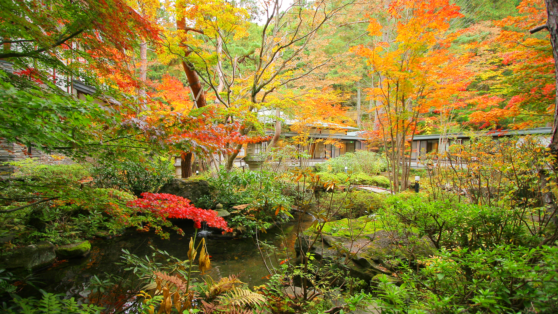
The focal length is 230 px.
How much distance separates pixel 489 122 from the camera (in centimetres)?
1174

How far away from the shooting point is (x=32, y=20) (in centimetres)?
243

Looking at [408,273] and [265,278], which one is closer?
[408,273]

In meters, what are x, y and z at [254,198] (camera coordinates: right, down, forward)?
(-0.68, 1.16, 6.51)

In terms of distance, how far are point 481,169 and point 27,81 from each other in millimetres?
5879

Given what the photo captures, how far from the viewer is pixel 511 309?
1.33 metres

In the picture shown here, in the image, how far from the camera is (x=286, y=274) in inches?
121

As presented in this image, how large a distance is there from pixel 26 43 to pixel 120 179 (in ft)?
18.1

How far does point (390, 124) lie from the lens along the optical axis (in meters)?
5.84

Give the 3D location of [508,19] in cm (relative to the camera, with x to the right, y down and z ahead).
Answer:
(663, -396, 666)

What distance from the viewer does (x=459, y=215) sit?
235 centimetres

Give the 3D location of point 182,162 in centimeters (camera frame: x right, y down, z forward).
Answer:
(-379, 21, 908)

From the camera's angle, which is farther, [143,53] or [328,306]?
[143,53]

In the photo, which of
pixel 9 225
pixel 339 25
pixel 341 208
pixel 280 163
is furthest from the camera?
pixel 280 163

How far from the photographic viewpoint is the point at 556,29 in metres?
2.79

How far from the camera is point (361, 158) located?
13453 mm

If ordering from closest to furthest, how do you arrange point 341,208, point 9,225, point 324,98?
point 9,225, point 341,208, point 324,98

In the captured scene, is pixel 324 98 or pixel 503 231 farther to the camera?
pixel 324 98

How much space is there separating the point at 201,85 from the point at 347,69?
14072 mm

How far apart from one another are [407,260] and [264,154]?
721cm

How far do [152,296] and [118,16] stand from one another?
3.54 meters

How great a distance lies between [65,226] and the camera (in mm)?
4855

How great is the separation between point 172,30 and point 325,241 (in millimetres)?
9430
